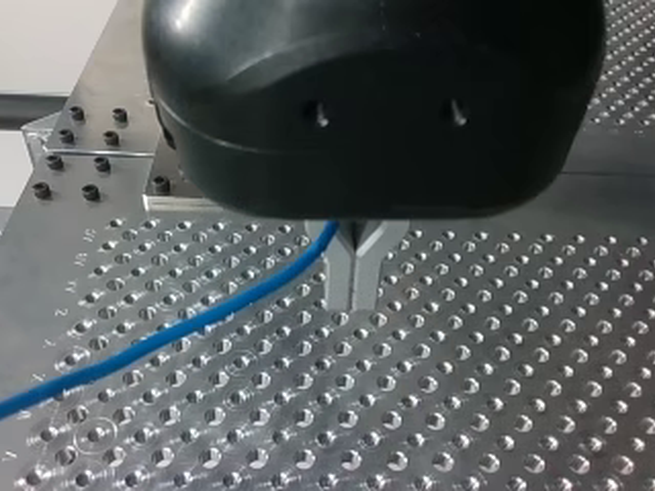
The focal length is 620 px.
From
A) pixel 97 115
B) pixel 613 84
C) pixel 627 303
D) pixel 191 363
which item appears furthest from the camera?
pixel 613 84

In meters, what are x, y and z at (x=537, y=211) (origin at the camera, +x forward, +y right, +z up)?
(0.404, 0.134, 0.021)

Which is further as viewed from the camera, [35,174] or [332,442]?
[35,174]

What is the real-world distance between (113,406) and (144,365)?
25mm

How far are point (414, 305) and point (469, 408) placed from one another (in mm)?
65

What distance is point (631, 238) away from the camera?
392 mm

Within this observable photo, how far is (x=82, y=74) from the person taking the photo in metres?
0.485

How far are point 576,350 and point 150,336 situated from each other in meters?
0.214

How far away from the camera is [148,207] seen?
1.237ft

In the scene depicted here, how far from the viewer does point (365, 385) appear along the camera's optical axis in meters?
0.294

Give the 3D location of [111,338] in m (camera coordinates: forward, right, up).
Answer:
(0.302, -0.106, -0.046)

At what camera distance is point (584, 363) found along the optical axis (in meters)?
0.316

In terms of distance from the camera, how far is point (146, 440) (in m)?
0.264

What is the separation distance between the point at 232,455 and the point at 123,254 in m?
0.140

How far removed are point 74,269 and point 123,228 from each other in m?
0.040

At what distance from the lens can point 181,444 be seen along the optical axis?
26.4 cm

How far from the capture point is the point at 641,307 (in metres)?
0.348

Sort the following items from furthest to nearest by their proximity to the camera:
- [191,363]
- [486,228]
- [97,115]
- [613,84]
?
[613,84]
[97,115]
[486,228]
[191,363]

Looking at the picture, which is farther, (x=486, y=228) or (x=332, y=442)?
(x=486, y=228)

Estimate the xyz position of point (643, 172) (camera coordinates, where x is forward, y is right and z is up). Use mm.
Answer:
(446, 221, 51)

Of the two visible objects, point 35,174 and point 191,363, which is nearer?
point 191,363

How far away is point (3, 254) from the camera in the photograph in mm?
338

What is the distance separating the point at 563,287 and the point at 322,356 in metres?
0.148
